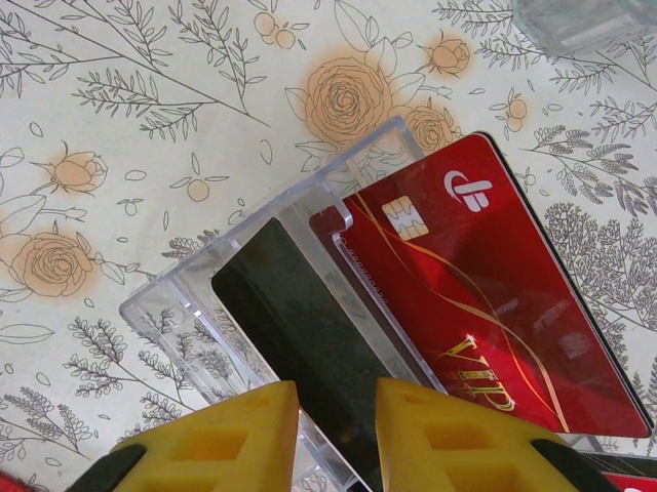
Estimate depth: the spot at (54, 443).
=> The distance between the lens and the spot at (54, 443) is 16.9 cm.
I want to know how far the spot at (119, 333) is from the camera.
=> From the viewpoint of this photo, the spot at (119, 333) is 17.1 cm away.
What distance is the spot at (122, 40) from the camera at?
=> The distance from the camera to the spot at (122, 40) is 16.0 cm.
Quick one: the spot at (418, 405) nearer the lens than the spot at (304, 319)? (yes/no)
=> Yes.
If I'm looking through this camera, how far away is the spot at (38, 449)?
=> By my estimate, the spot at (38, 449) is 16.8 cm from the camera.
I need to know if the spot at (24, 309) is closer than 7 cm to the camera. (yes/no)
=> No.
